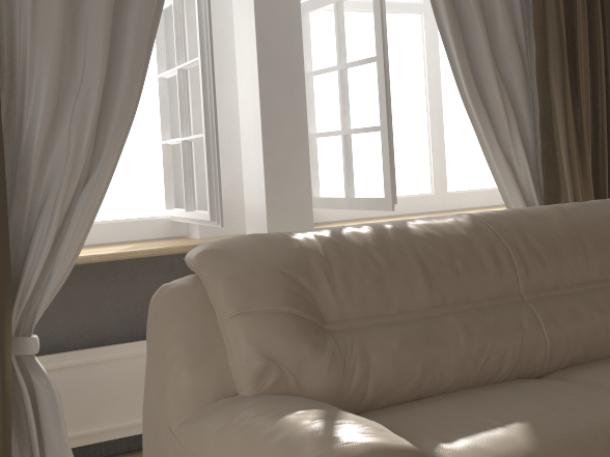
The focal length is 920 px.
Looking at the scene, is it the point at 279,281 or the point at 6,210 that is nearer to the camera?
the point at 279,281

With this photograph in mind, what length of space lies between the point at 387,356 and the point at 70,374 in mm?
1564

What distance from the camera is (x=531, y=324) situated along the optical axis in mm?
2564

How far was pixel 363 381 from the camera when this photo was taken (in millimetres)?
2295

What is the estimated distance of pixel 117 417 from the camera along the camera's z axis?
3.55 meters

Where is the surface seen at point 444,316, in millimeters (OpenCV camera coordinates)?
(377, 237, 2494)

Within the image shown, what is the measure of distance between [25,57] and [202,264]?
892 mm

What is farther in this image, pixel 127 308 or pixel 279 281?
pixel 127 308

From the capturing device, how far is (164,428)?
7.46 feet

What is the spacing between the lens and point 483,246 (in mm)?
2654

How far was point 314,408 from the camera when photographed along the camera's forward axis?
1984 mm

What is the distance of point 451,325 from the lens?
2470 millimetres

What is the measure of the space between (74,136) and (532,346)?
148 centimetres

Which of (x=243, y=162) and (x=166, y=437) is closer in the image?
(x=166, y=437)

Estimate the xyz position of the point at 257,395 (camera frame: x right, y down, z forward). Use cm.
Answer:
(-11, 39, 220)

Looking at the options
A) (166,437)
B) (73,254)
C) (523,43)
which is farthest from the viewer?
(523,43)

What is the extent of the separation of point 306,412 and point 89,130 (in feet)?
4.22

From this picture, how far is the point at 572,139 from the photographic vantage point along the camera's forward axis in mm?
3548

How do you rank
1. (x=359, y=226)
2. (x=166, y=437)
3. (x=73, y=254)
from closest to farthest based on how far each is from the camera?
(x=166, y=437) → (x=359, y=226) → (x=73, y=254)

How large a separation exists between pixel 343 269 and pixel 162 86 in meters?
1.64

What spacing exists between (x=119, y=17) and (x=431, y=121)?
76.4 inches

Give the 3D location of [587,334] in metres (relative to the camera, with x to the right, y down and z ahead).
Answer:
(0.81, 0.30, 2.64)

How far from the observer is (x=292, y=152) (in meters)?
3.56
